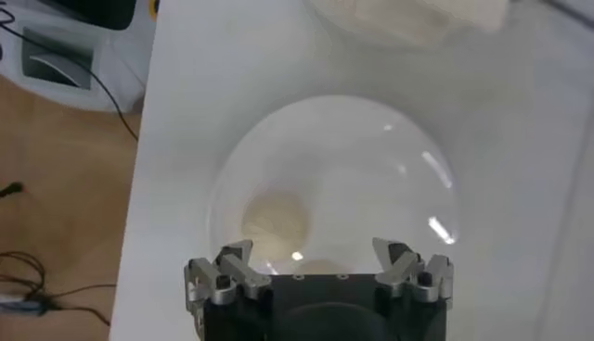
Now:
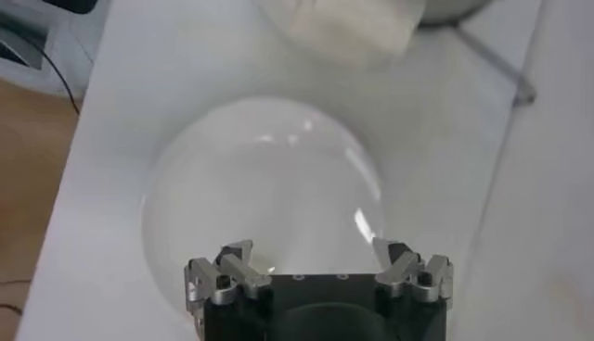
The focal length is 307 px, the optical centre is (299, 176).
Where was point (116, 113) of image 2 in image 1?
[173, 132]
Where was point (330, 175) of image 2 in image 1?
[399, 178]
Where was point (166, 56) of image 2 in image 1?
[218, 66]
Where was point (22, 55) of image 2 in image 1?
[72, 76]
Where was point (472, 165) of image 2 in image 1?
[560, 153]
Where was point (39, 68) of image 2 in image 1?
[88, 87]
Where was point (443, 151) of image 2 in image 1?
[523, 140]
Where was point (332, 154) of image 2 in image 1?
[401, 155]
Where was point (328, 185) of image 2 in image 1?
[397, 189]
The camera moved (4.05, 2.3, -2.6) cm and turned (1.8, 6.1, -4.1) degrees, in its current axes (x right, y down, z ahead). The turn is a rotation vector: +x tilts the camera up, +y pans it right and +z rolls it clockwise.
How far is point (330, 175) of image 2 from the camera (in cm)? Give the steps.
Same point in image 1: (399, 178)
Lens distortion: small
Without the rotation = (399, 178) rotated by (-1.8, -6.1, 4.1) degrees = (363, 193)
Parallax in x = 363 - 330 = 33 px
Pixels from centre = 363 - 299 = 64 px
Depth = (focal length * move right - pixels from centre * move ahead) / parallax = (307 * 4.05 - 64 * (-2.6)) / 33 = (1243.35 - (-166.4)) / 33 = 1409.75 / 33 = 42.7 cm
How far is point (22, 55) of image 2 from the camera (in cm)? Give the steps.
Same point in image 1: (72, 76)
Lens distortion: small
Without the rotation = (72, 76) rotated by (-1.8, -6.1, 4.1) degrees = (28, 60)
Parallax in x = 28 - 22 = 6 px, too small to triangulate
Estimated depth ~ 77.7 cm
